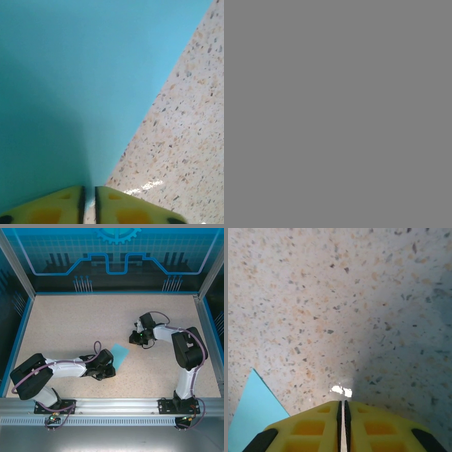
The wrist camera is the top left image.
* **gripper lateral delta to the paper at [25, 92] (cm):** 2.2 to the left
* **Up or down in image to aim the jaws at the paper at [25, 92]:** up
